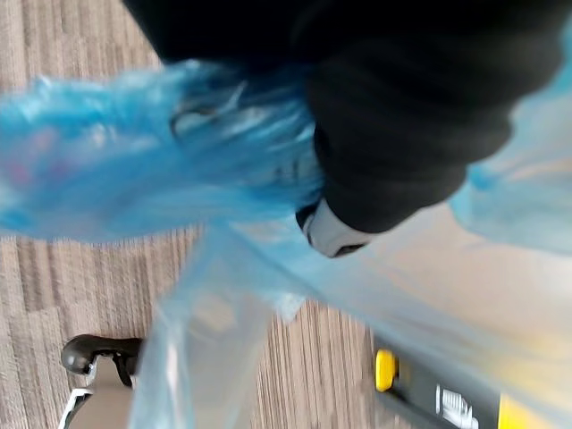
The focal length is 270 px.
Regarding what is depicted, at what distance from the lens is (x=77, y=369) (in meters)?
0.50

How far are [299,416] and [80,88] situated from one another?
92.8cm

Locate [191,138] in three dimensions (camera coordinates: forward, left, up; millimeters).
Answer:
(112, 42, 34)

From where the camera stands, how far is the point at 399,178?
0.214 feet

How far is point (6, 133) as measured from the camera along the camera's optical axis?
0.334 feet

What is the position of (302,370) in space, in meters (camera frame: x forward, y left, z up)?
(0.798, -0.023, -0.436)

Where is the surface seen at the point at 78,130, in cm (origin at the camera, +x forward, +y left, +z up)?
(12.7, 10.1, 4.3)

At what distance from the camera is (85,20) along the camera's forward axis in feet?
1.62

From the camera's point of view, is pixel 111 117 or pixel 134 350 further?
pixel 134 350

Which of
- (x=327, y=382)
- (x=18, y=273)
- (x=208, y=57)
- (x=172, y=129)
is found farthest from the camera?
(x=327, y=382)

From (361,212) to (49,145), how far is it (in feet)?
0.43

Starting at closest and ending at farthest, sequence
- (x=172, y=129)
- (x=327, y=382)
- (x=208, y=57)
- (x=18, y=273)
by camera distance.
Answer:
(x=208, y=57), (x=172, y=129), (x=18, y=273), (x=327, y=382)

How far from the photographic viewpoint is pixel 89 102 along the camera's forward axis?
98mm

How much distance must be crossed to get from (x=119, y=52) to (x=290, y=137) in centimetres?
61.5

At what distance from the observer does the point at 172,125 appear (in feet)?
0.35

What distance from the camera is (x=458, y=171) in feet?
0.22

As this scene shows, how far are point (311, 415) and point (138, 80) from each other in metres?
0.96

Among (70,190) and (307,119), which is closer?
(307,119)

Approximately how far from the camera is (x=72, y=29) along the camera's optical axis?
1.594 feet

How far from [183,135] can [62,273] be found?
0.57 meters

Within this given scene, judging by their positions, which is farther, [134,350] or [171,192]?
[134,350]

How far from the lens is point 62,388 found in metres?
0.51

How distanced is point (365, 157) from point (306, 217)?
0.163 feet
